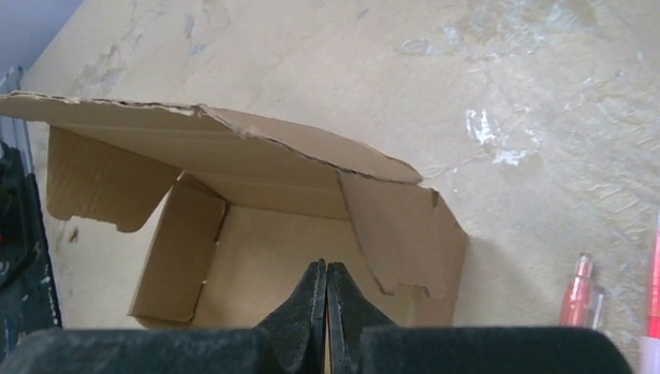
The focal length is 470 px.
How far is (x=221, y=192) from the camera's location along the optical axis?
1.065ft

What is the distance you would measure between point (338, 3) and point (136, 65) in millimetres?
262

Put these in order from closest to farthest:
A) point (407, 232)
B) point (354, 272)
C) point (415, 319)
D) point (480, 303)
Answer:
point (407, 232) < point (415, 319) < point (480, 303) < point (354, 272)

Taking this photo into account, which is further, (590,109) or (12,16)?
(12,16)

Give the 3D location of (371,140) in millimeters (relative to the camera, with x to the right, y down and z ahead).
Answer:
(27, -30, 300)

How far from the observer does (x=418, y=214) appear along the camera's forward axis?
0.184 meters

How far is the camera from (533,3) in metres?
0.270

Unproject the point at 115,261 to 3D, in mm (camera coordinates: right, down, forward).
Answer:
(-186, 64, 405)

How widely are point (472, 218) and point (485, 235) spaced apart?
0.038ft

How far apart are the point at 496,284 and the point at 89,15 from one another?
64.4cm

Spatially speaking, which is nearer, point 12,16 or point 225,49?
point 225,49

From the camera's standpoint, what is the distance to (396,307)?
0.252m

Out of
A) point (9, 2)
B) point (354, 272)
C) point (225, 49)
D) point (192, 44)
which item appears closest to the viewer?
point (354, 272)

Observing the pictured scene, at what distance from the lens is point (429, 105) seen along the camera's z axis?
285 mm

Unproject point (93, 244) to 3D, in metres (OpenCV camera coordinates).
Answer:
(-0.218, 0.053, 0.431)

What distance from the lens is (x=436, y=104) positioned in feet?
0.926

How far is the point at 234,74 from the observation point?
1.325 ft

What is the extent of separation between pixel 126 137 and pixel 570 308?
0.713 ft

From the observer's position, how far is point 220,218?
1.118 feet

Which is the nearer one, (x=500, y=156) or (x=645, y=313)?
(x=645, y=313)

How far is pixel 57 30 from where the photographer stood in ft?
2.269

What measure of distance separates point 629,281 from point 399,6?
226 mm

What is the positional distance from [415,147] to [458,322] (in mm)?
104
